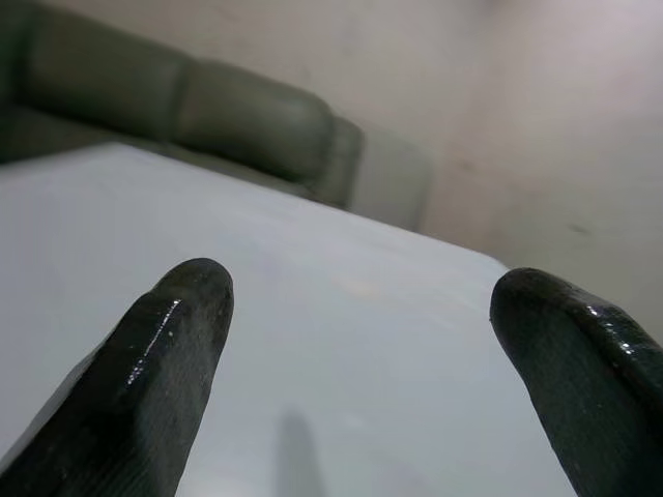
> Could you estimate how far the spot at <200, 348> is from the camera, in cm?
8.0 centimetres
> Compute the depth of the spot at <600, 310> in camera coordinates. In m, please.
0.072 metres
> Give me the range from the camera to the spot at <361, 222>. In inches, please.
30.9 inches
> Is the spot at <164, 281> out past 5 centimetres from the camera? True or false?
true
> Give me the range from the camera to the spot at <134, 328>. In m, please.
0.067 metres
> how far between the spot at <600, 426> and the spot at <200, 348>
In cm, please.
6.9 centimetres
